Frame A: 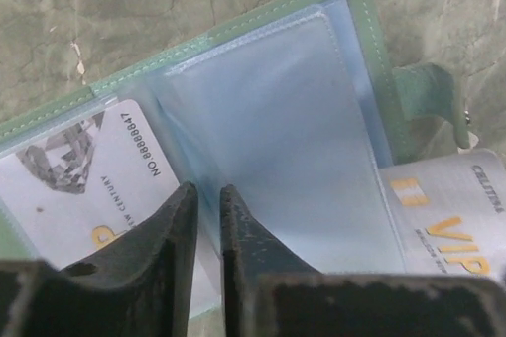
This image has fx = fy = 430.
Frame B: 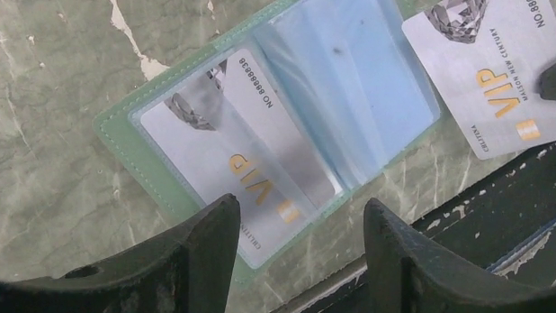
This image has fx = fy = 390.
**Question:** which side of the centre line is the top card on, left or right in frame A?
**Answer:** Left

